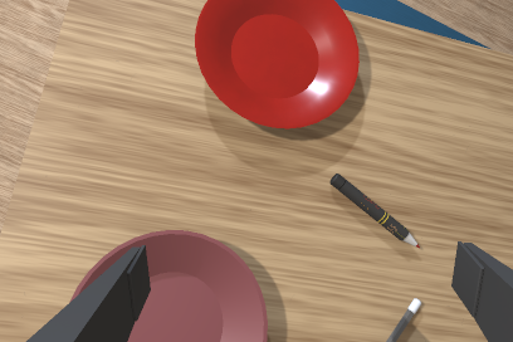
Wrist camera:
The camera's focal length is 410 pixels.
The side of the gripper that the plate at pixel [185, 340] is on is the left.
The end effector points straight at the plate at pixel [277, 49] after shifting 0.4 centimeters to the left and 5.5 centimeters up.
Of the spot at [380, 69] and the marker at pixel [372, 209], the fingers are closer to the marker at pixel [372, 209].
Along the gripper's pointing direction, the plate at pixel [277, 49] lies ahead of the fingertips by 26.3 centimeters.
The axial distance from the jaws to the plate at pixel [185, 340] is 12.8 centimeters.
